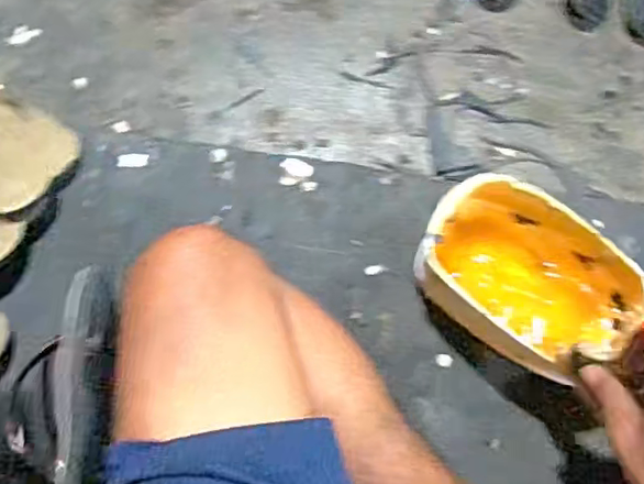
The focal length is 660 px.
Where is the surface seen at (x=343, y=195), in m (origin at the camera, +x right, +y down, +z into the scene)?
(0.023, -0.049, 0.677)

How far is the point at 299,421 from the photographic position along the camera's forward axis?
508 millimetres

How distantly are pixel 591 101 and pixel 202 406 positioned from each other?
0.528 m

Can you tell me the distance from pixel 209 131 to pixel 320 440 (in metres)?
0.355

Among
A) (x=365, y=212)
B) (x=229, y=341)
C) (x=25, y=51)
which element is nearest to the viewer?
(x=229, y=341)

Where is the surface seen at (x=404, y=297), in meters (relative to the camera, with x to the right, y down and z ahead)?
(0.083, 0.054, 0.656)

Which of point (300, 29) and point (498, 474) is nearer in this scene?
point (498, 474)

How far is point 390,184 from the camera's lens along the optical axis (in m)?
0.681

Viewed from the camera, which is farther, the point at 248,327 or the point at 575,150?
the point at 575,150

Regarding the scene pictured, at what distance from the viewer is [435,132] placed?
2.338 feet

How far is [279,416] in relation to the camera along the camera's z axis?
506mm

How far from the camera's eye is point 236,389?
1.656 feet

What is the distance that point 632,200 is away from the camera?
67.8 centimetres

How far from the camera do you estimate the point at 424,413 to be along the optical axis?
2.066 feet

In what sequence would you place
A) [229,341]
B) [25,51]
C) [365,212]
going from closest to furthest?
[229,341], [365,212], [25,51]

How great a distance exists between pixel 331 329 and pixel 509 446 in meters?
0.205

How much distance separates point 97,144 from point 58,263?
12.7cm

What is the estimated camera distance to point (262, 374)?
0.512 m

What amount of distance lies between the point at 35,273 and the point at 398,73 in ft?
1.415

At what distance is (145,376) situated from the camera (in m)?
0.494

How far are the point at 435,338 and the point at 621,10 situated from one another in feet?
1.462

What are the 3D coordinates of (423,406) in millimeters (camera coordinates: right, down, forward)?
(97, 154, 631)

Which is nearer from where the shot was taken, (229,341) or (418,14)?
(229,341)
